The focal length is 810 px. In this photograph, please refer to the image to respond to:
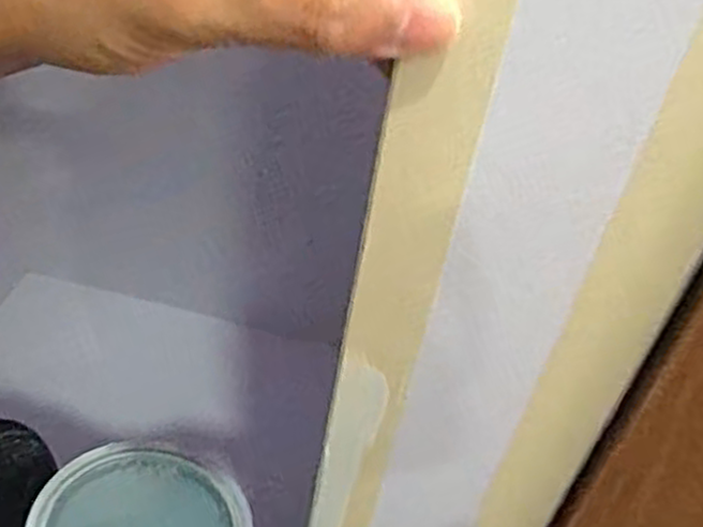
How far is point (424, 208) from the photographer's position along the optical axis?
0.235 m

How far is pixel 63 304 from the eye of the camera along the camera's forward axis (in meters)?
0.975

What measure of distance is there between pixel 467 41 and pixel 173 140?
0.732m

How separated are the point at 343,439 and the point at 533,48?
163 millimetres

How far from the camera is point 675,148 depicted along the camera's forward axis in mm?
216

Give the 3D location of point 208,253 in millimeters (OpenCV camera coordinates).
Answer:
(-175, -13, 973)

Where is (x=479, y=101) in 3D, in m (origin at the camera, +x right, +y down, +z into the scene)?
(0.031, -0.040, 0.215)

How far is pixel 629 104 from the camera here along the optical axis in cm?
20.8

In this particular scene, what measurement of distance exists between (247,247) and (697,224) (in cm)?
77.6

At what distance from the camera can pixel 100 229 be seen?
0.940 metres

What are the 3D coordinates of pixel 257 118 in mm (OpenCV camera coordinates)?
(-105, -158, 892)

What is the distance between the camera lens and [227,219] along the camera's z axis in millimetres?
953

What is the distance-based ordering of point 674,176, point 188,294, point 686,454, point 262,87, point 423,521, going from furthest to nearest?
point 188,294
point 262,87
point 423,521
point 686,454
point 674,176

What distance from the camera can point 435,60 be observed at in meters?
0.210

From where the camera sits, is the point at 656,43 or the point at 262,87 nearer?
the point at 656,43

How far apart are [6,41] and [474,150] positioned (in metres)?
0.128

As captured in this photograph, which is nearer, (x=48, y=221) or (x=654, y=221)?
(x=654, y=221)

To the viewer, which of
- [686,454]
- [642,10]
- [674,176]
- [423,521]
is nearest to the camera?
[642,10]

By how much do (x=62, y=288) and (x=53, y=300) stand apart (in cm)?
2.0

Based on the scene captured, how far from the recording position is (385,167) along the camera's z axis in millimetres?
229

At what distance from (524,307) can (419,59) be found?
0.084 meters

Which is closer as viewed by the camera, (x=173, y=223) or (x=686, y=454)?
(x=686, y=454)

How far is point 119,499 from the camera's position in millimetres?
658
